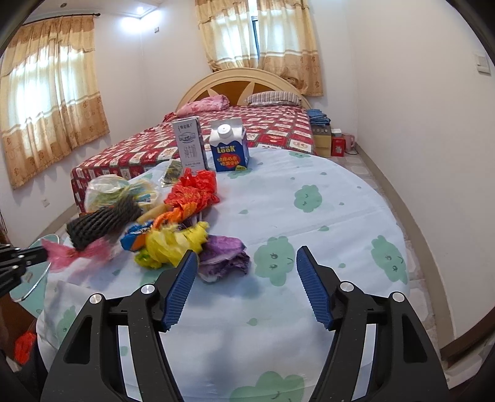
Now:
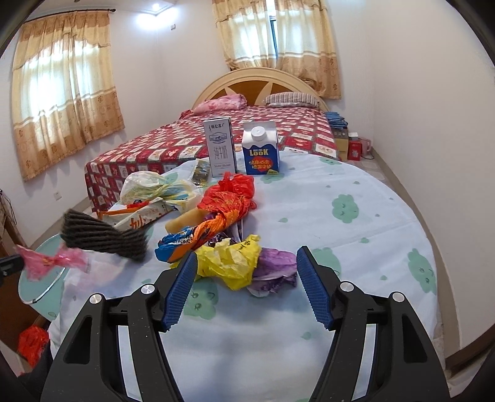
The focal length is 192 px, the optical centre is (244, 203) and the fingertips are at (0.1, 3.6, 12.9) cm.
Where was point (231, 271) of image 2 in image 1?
[176, 252]
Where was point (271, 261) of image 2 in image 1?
[217, 246]
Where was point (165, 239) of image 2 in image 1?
[130, 230]
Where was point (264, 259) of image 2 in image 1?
[211, 245]
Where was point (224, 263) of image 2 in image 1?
[169, 245]
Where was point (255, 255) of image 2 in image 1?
[200, 240]
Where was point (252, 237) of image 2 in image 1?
[201, 224]
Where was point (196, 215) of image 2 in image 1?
[162, 210]
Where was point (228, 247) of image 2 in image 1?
[174, 231]
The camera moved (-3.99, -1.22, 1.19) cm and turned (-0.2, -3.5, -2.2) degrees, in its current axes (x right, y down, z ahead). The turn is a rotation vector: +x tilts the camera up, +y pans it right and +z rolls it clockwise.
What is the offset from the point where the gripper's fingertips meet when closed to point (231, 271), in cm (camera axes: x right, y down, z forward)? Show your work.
Same point in image 1: (176, 252)
Lens distortion: too large to triangulate
Depth ≈ 14.8 cm
Right of the camera ≈ -1.1 cm
Down from the camera ≈ 5.5 cm
From the fingertips = (right, down, depth) - fingertips = (-1.1, 5.5, 14.8) - (0.1, 3.6, 12.9) = (-1.2, 1.9, 1.9) cm
Would the fingertips close on that exact spot? no
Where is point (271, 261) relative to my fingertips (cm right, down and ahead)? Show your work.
Same point in image 1: (217, 246)
Lens distortion: small
With the camera's turn undone = (217, 246) rotated by (0.2, 3.5, 2.2) degrees = (227, 244)
Shift in x = 227 - 271 = -44 px
Pixels from centre = 227 - 244 = -17 px
Depth = (focal length * move right - pixels from centre * move ahead) / shift = (192 * (-3.99) - (-17) * 1.19) / (-44) = (-766.08 - (-20.23)) / (-44) = -745.85 / (-44) = 17.0 cm
Right of the camera ≈ 2.4 cm
Down from the camera ≈ 5.4 cm
From the fingertips = (right, down, depth) - fingertips = (2.4, 5.4, 17.0) - (0.1, 3.6, 12.9) = (2.3, 1.8, 4.1) cm
Would the fingertips close on that exact spot? no
